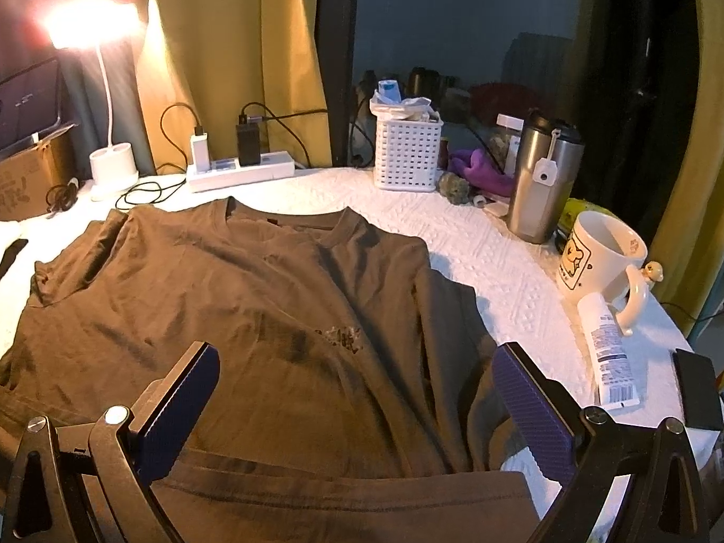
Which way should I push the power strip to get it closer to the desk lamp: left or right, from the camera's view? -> Left
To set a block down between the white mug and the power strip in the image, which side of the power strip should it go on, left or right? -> Right
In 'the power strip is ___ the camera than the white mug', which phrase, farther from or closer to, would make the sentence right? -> Farther from
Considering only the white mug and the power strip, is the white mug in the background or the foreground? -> The foreground
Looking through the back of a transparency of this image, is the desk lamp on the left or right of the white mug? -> Right
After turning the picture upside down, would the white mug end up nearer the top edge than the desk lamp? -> Yes
